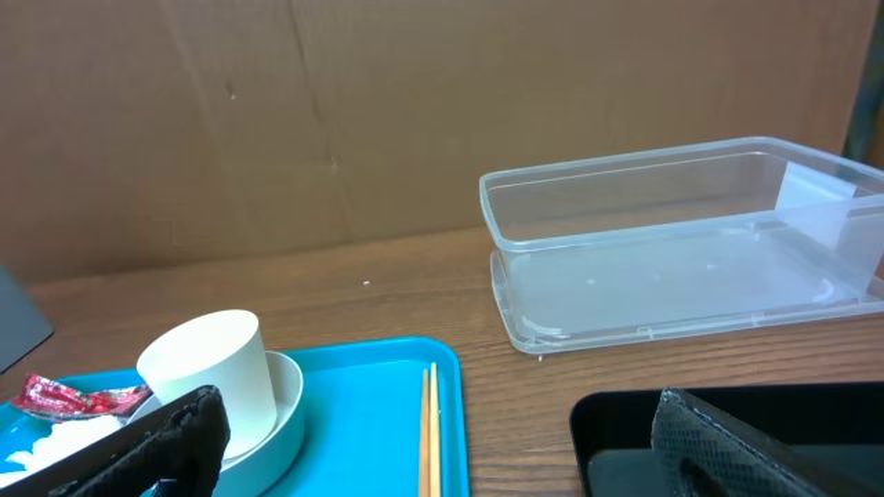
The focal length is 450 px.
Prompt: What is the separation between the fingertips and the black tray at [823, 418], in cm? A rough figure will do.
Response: 28 cm

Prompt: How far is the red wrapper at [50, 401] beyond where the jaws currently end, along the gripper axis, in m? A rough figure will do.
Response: 0.21 m

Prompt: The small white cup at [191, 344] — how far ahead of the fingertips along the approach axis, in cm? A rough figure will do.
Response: 19 cm

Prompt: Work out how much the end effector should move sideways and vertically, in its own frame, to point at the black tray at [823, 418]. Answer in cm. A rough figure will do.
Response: 22 cm to the right, 12 cm down

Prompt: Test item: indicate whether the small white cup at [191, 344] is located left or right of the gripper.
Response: left

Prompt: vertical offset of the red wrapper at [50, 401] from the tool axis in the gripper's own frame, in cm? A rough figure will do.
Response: 20 cm down

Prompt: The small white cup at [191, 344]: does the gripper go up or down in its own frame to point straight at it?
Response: down

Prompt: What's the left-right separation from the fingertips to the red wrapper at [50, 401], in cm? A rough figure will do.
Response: 32 cm to the left

